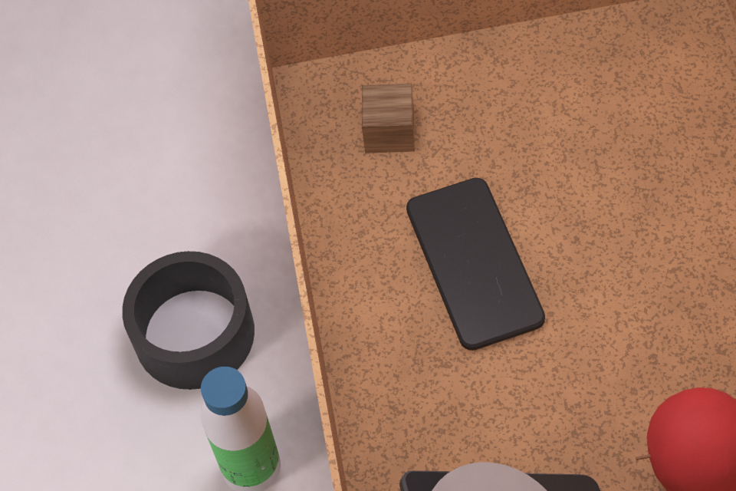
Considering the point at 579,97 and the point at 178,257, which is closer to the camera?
the point at 178,257

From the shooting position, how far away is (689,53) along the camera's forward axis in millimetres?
1327

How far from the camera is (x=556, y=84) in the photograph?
4.334ft

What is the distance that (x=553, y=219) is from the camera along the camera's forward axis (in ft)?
4.128

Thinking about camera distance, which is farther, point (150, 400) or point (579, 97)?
point (579, 97)

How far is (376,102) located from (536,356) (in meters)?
0.244

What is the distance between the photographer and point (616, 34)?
4.402 ft

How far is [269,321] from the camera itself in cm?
123.4

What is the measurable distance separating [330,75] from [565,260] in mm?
263

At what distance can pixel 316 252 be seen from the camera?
4.127ft

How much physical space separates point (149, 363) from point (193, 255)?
0.291 ft

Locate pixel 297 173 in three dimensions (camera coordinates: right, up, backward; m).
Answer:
(-0.058, 0.058, -1.295)

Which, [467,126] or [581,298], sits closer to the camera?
[581,298]

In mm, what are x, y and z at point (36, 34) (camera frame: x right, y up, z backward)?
(-290, 184, -1387)

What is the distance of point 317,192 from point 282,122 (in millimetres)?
76

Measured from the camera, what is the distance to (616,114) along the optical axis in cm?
130.2

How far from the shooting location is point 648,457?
3.647 feet
